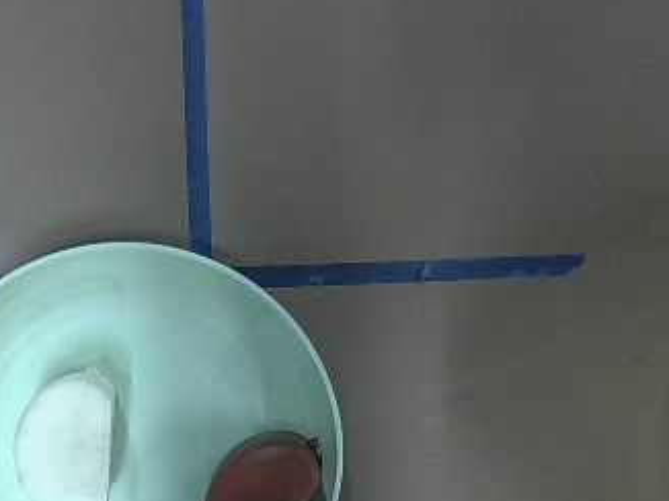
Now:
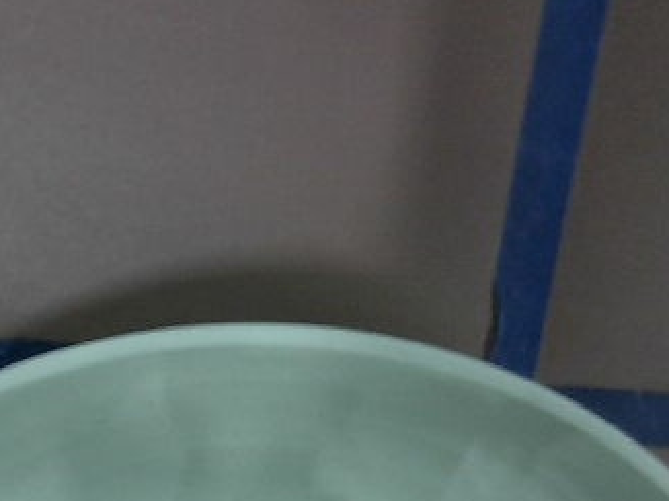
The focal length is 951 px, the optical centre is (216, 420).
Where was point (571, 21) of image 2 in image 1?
[195, 138]
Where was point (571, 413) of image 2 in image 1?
[206, 261]
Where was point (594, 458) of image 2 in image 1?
[221, 279]
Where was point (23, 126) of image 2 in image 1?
[11, 195]
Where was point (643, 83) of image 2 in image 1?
[224, 156]
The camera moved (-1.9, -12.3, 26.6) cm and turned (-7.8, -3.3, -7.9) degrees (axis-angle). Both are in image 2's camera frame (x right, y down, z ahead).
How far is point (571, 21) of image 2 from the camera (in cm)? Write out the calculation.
Match in image 1: (195, 138)
Lens distortion: small
Without the rotation = (195, 138) rotated by (7.8, 3.3, 7.9) degrees = (300, -6)
Parallax in x = 300 − 571 = -271 px
Pixels from centre = 300 − 216 = 84 px
Depth = (focal length × move right − pixels from centre × move ahead) / parallax = (951 × (-1.9) − 84 × 26.6) / (-271) = (-1806.9 − 2234.4) / (-271) = -4041.3 / (-271) = 14.9 cm
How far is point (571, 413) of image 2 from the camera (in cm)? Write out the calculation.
Match in image 1: (206, 261)
Lens distortion: small
Without the rotation = (206, 261) rotated by (7.8, 3.3, 7.9) degrees = (293, 128)
Parallax in y = 128 − 413 = -285 px
Pixels from centre = 128 − 420 = -292 px
Depth = (focal length × move down − pixels from centre × move ahead) / parallax = (951 × (-12.3) − (-292) × 26.6) / (-285) = (-11697.3 − (-7767.2)) / (-285) = -3930.1 / (-285) = 13.8 cm
